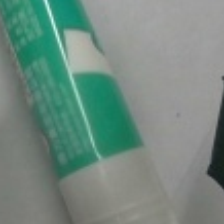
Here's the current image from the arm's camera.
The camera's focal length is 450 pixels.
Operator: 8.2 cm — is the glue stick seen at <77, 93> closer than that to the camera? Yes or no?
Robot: No.
